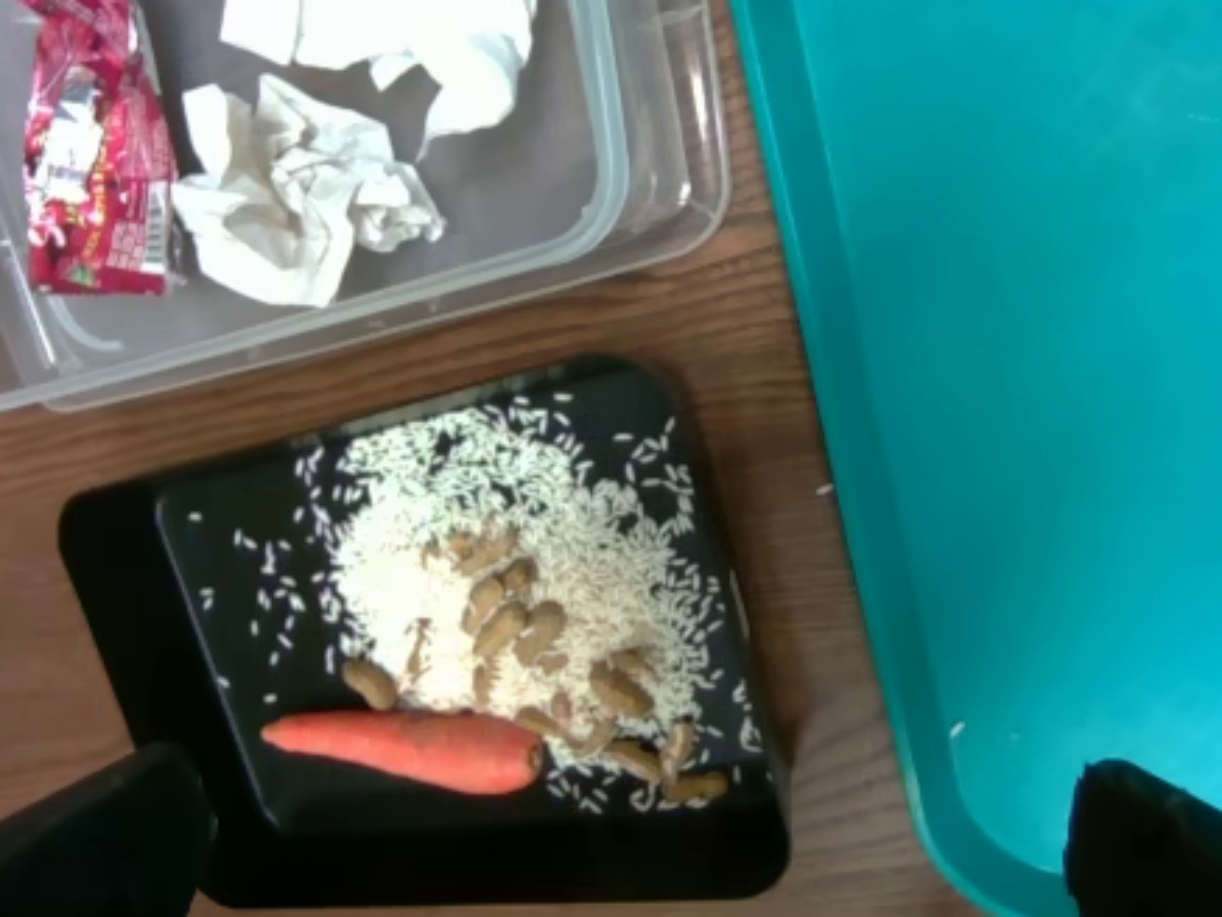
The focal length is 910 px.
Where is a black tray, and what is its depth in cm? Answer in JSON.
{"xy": [342, 834], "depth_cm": 40.3}
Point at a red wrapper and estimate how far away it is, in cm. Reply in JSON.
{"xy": [99, 166], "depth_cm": 32.9}
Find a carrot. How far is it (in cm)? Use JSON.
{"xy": [473, 753], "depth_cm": 34.3}
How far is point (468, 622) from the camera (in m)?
0.337
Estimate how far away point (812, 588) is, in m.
0.309
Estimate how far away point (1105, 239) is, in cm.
25.4
